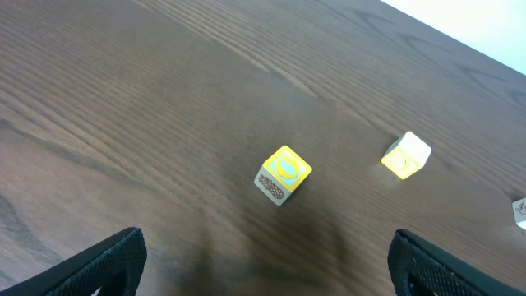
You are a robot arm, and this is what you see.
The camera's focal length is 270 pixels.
**So how far away from us is the cube at pixel column 285, row 169 in this picture in mm? Use a full sentence.**
Relative to the camera, the cube at pixel column 285, row 169 sits at a depth of 197 millimetres.

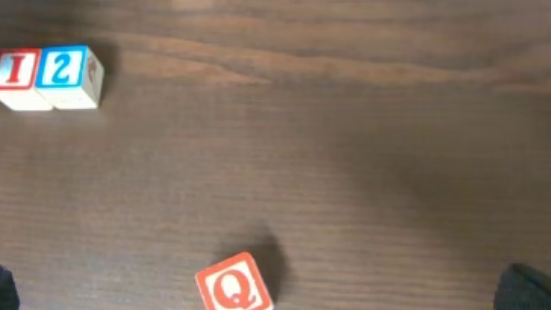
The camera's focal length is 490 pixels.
**So how far away from us is the pale block at pixel column 17, row 61 in this picture in mm? Use a full sentence.**
Relative to the camera, the pale block at pixel column 17, row 61 sits at a depth of 304 millimetres.

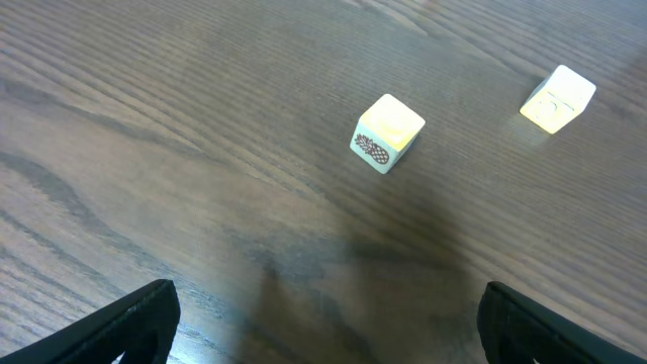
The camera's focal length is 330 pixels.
**So how far away from us is the cube at pixel column 389, row 125 in this picture in mm? Use a full sentence.**
Relative to the camera, the cube at pixel column 389, row 125 sits at a depth of 184 millimetres.

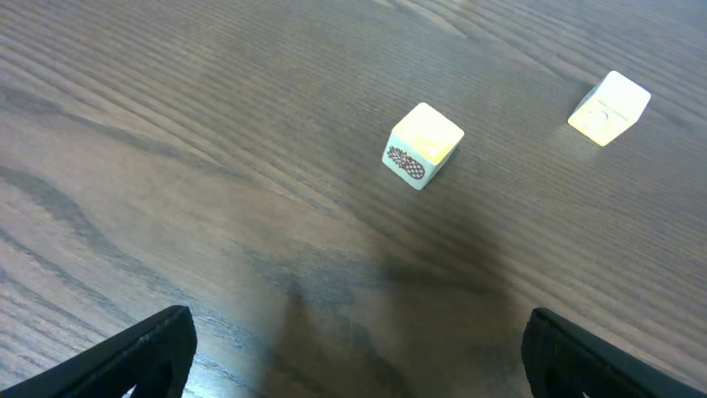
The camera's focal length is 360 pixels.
**So how far away from us is the cube at pixel column 425, row 136 in this picture in mm? Use a full sentence.**
Relative to the camera, the cube at pixel column 425, row 136 sits at a depth of 184 millimetres.

